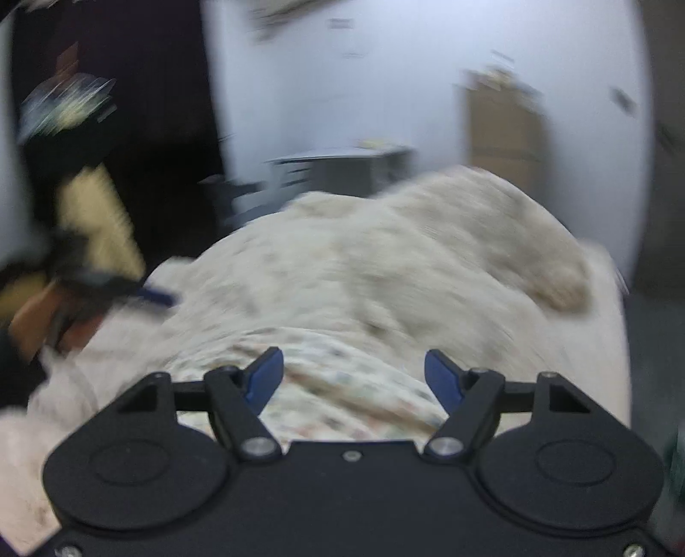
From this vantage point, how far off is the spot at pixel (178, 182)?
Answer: 1.77 m
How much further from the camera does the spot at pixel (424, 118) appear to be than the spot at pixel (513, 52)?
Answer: 0.53 m
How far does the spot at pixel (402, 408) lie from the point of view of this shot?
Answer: 0.30 m
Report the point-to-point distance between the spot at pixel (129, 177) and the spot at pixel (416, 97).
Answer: 1.91 m
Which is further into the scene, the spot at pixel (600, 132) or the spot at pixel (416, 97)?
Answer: The spot at pixel (416, 97)
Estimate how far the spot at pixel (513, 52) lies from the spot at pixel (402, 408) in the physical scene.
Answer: 2.14 m
